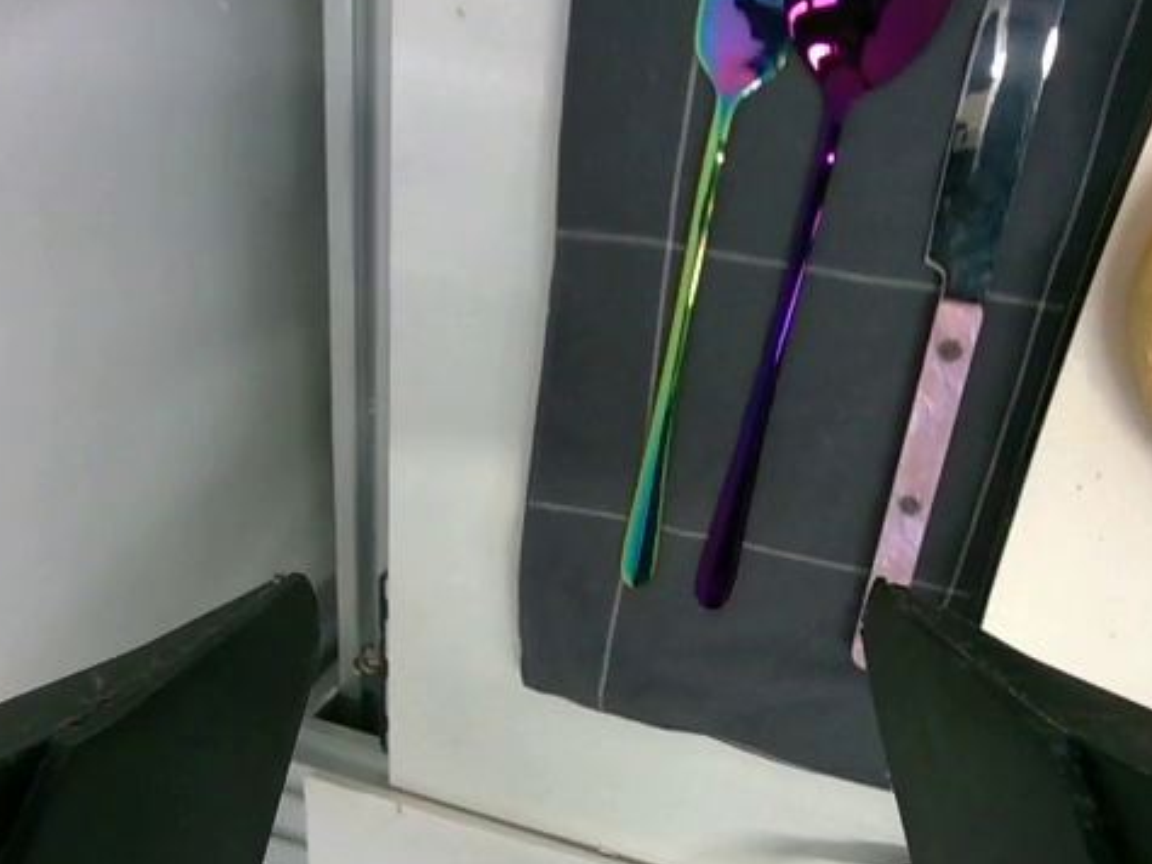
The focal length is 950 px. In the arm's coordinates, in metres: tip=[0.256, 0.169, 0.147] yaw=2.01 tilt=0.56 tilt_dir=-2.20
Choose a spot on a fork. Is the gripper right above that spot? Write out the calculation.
Fork: pixel (682, 290)
Going straight down, the gripper lands at: (741, 372)
Error right in the image ≈ -0.016 m
Error up in the image ≈ 0.024 m
Image right, in the arm's axes = (cos(yaw), sin(yaw)) = (cos(2.01), sin(2.01)) = (-0.425, 0.905)
Image up, in the arm's axes = (-sin(yaw), cos(yaw)) = (-0.905, -0.425)
Move = error right × image right + error up × image up = -0.016 × (-0.425, 0.905) + 0.024 × (-0.905, -0.425) = (-0.015, -0.025) m
Goal = tip + move = (0.256, 0.169) + (-0.015, -0.025) = (0.241, 0.144) m
Distance to move = √((-0.015)² + (-0.025)²) = 0.029 m
Lined up (within 0.02 m)? 0.029 ≥ 0.02, so no
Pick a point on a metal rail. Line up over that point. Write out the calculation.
Metal rail: pixel (350, 265)
Going straight down, the gripper lands at: (741, 372)
Error right in the image ≈ -0.147 m
Error up in the image ≈ 0.018 m
Image right, in the arm's axes = (cos(yaw), sin(yaw)) = (cos(2.01), sin(2.01)) = (-0.425, 0.905)
Image up, in the arm's axes = (-sin(yaw), cos(yaw)) = (-0.905, -0.425)
Move = error right × image right + error up × image up = -0.147 × (-0.425, 0.905) + 0.018 × (-0.905, -0.425) = (0.046, -0.141) m
Goal = tip + move = (0.256, 0.169) + (0.046, -0.141) = (0.302, 0.028) m
Distance to move = √(0.046² + (-0.141)²) = 0.148 m
Already lined up (within 0.02 m)? 0.148 ≥ 0.02, so no
